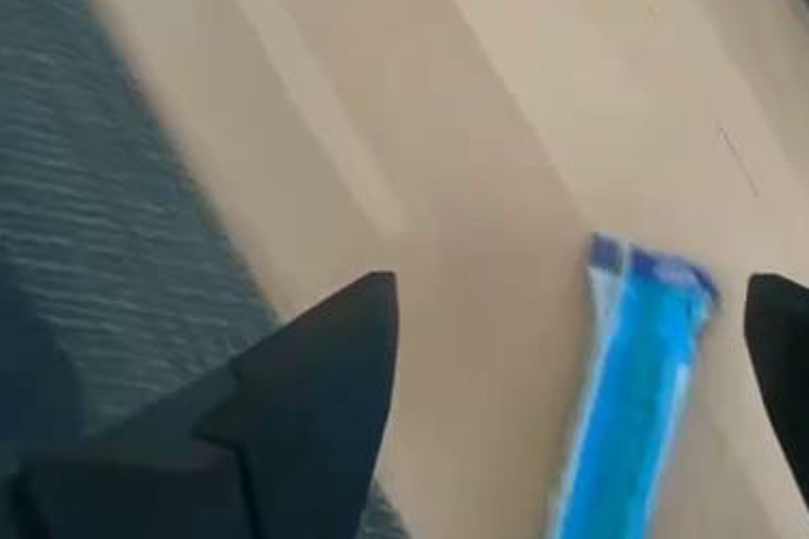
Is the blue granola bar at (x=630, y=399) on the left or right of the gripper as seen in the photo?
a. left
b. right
b

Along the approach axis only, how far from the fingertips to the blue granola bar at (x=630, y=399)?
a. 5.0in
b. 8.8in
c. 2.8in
c

